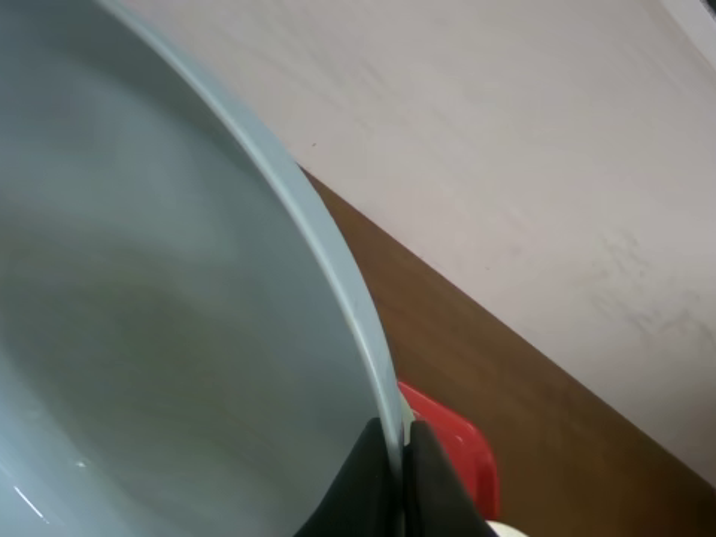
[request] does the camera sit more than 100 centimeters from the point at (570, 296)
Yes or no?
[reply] no
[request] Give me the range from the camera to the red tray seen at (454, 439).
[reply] 48.2 centimeters
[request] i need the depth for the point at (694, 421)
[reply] 70.7 centimeters
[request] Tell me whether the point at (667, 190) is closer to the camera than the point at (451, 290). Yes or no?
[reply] yes
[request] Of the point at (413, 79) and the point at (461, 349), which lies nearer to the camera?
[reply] the point at (413, 79)
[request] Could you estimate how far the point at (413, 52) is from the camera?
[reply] 47.2 centimeters
